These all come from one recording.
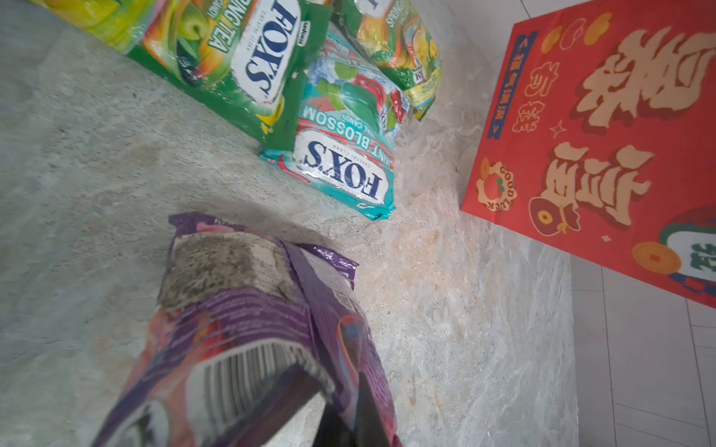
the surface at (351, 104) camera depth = 21.4 cm
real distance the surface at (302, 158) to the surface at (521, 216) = 24.5 cm
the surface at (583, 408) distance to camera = 57.8 cm
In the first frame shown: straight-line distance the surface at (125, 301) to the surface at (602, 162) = 36.7 cm
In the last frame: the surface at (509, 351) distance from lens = 39.7 cm
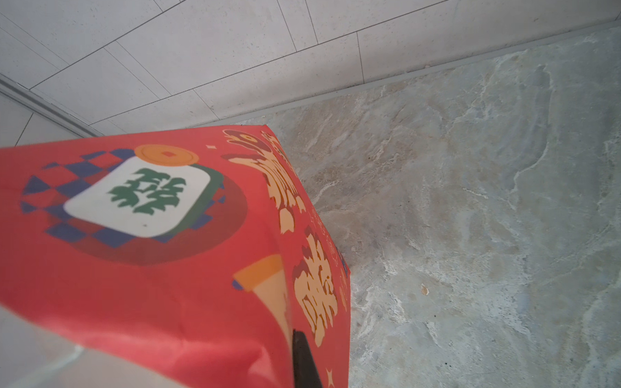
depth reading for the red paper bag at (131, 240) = 6.7 cm
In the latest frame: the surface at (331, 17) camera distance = 35.7 cm
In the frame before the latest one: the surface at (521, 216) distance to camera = 27.6 cm
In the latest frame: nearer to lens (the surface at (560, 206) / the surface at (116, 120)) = the surface at (560, 206)
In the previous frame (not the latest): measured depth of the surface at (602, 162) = 21.4 cm
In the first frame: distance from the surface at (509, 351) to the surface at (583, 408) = 39.8 cm
